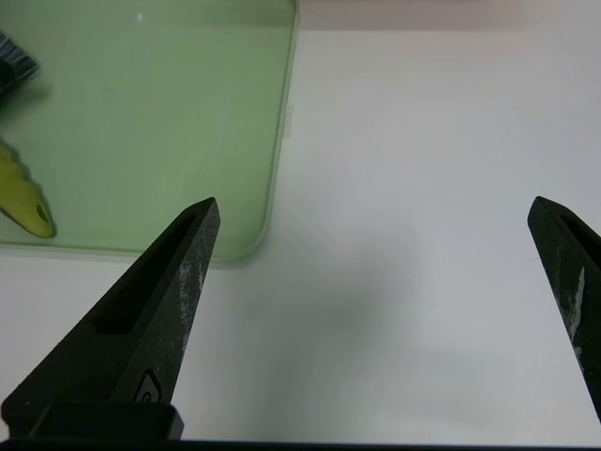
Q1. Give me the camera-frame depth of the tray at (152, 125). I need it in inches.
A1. approximately 14.2 inches

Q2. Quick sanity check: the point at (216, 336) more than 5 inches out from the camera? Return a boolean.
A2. true

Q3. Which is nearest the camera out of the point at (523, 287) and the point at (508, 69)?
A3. the point at (523, 287)

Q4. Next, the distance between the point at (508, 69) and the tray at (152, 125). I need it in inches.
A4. approximately 12.1 inches

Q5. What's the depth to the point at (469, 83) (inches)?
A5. approximately 13.0 inches

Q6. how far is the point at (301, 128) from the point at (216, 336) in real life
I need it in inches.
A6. approximately 6.9 inches

